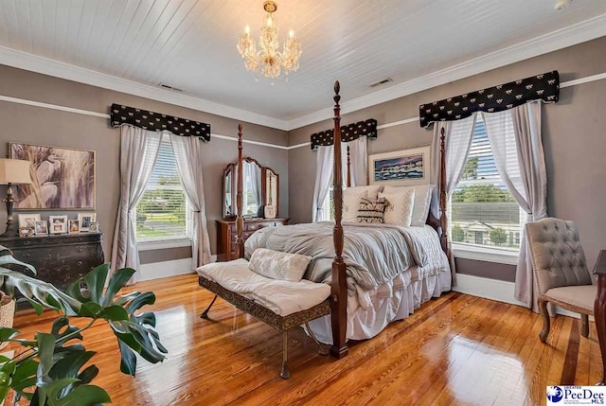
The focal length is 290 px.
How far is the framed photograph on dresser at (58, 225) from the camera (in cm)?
350.9
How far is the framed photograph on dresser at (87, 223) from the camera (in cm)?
371.3
